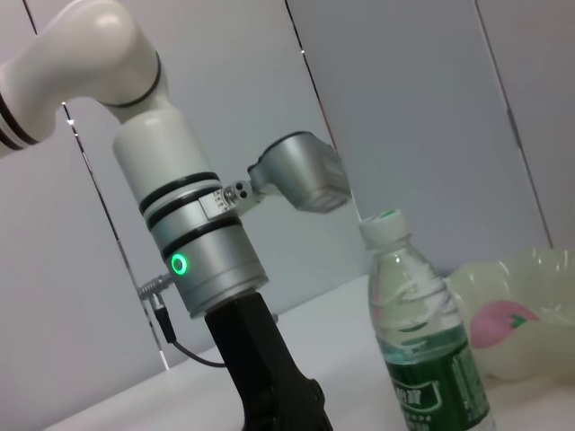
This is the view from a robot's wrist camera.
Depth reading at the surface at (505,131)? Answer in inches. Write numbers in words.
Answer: twenty-five inches
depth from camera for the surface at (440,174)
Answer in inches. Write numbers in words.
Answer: thirty inches
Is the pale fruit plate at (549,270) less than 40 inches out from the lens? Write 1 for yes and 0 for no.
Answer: 1
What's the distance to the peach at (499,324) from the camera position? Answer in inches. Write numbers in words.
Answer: eighteen inches
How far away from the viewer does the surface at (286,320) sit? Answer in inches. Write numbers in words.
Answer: thirty-five inches
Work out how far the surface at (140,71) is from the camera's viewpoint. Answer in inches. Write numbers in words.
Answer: fifteen inches
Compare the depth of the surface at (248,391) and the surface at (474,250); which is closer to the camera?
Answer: the surface at (248,391)
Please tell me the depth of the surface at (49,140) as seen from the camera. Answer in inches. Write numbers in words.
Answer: thirty-two inches
